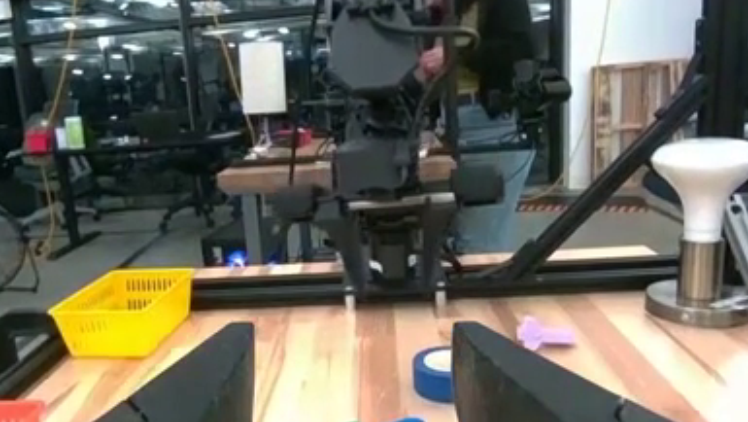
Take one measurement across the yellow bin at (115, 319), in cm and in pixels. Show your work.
Real size ~ 15.3 cm
Edges: (51, 313), (187, 313)
Size in the image = 187 - 51 = 136 px
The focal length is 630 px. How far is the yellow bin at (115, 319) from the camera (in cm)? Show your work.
Depth = focal length * real size / size in the image = 630 * 15.3 / 136 = 70.9 cm
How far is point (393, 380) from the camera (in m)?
0.56
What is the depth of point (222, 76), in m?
4.58
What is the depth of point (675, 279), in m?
0.72
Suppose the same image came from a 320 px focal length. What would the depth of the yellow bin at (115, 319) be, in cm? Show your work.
Depth = focal length * real size / size in the image = 320 * 15.3 / 136 = 36.0 cm
